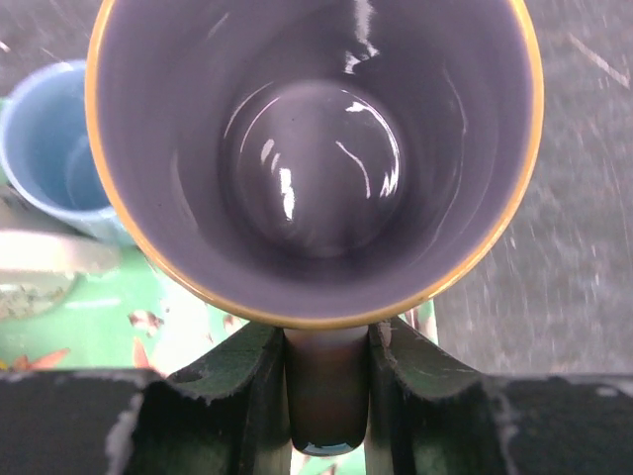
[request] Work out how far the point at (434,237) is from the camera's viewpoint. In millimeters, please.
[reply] approximately 97 mm
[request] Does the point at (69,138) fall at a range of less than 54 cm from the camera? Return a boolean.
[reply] true
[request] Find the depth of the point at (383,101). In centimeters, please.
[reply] approximately 12.9 cm
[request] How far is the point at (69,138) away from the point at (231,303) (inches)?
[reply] approximately 10.6 in
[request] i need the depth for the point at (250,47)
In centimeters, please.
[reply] approximately 11.4 cm
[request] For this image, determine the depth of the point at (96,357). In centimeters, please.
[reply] approximately 30.8 cm
